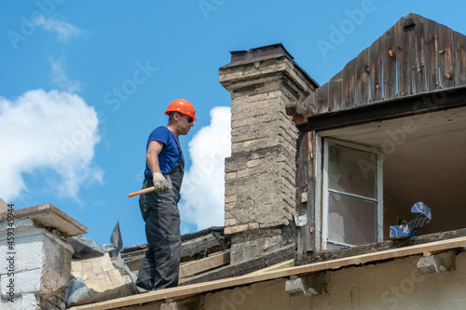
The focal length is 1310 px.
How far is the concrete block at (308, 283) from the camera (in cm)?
1148.3
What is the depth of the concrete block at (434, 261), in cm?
1055.8
